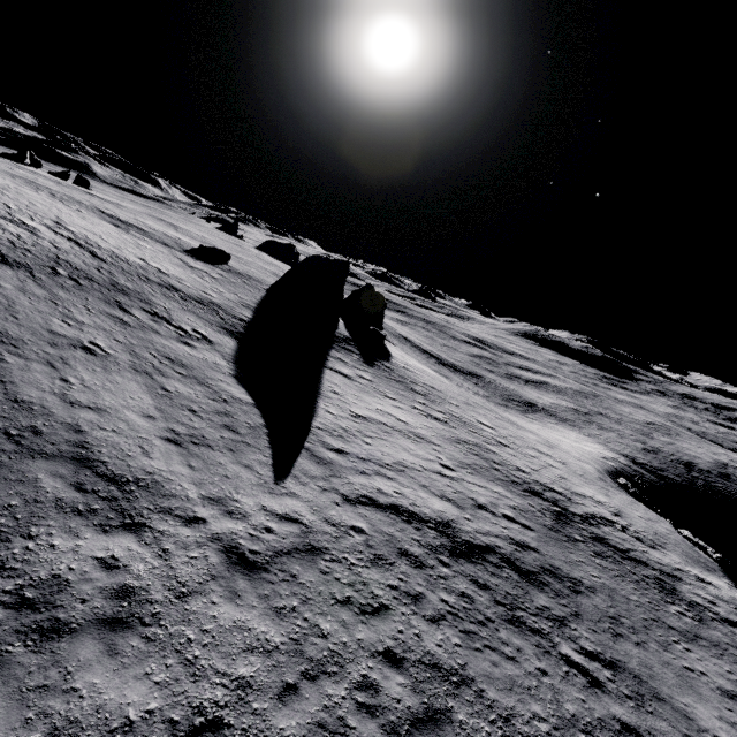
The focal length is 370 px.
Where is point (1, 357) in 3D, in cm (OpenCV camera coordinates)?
(-1005, -30, 1010)

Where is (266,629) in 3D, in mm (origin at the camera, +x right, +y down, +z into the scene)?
(-1952, 4996, 7059)

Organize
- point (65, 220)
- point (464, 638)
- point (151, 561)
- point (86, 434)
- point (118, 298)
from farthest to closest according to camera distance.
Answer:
point (65, 220) > point (118, 298) > point (86, 434) > point (464, 638) > point (151, 561)

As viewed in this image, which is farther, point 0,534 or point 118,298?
point 118,298

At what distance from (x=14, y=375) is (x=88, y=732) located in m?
8.80

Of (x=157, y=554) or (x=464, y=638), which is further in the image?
(x=464, y=638)

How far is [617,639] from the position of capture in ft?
36.5

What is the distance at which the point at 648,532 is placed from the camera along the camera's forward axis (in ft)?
67.8

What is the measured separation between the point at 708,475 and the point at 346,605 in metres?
96.1

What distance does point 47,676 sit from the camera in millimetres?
5223

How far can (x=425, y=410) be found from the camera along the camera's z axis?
23953mm

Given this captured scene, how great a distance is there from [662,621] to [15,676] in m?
17.9

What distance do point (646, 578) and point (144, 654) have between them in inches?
728

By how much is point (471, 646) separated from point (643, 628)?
7.85 meters

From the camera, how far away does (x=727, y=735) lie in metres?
9.47

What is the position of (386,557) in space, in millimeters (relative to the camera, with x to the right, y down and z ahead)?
(491, 5209, 10133)

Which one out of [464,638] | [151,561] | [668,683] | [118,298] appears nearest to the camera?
[151,561]

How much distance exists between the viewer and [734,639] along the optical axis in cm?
1380

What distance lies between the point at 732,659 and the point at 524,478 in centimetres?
934

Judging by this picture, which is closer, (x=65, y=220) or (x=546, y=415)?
(x=65, y=220)

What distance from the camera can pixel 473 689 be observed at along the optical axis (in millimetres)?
7695

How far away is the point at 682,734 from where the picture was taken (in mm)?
8883

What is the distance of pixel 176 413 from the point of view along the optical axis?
12.0 meters
